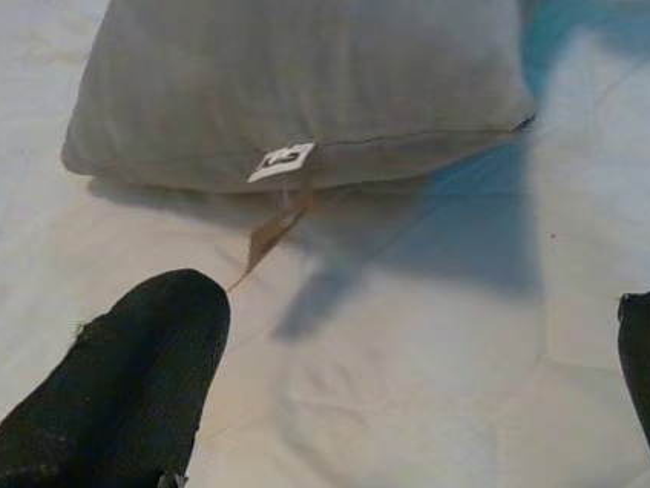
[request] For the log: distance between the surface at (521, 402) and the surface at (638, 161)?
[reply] Around 13.2 cm.
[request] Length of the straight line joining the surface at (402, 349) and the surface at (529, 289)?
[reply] Around 6.2 cm.
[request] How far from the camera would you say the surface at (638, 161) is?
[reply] Around 29.0 cm.
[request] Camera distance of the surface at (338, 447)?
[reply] Around 25.3 cm.
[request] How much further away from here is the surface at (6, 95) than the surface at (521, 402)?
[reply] Around 22.5 cm.
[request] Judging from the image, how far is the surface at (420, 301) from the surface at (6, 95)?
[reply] Around 35.9 cm.
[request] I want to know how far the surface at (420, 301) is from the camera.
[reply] Around 27.9 cm.
